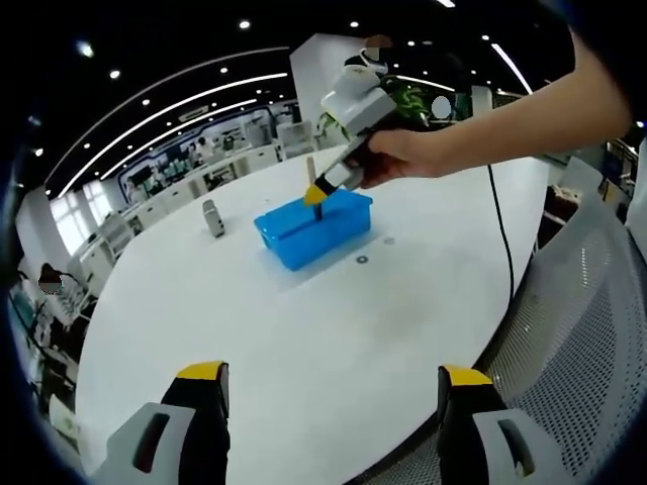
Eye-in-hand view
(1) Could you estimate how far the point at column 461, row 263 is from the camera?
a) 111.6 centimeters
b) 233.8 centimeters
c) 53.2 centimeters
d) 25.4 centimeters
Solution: d)
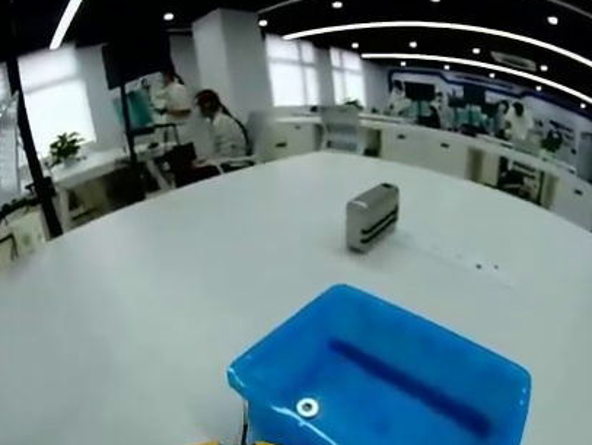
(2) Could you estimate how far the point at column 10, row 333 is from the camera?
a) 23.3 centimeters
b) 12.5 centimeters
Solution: a)
